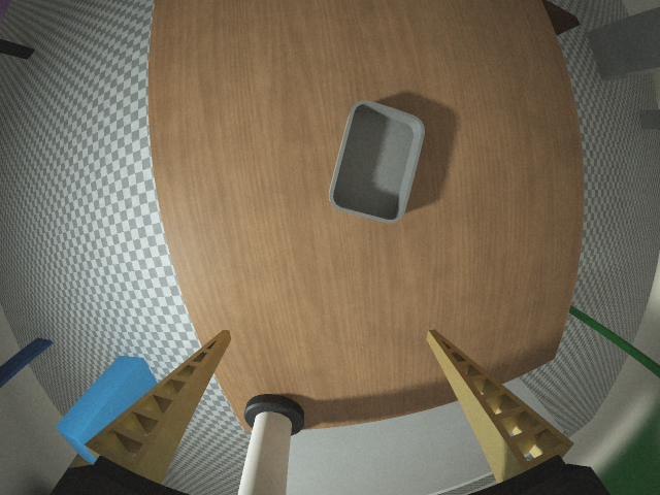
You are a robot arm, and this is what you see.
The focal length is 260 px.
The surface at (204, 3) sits 184 mm from the camera.
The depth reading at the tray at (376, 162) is 242 mm.
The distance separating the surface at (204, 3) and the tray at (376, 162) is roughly 297 mm.
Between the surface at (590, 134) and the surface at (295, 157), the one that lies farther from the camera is the surface at (590, 134).
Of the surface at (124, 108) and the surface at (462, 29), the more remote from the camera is the surface at (124, 108).
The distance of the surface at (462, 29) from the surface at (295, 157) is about 267 mm.
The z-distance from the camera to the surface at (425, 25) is 203 mm.
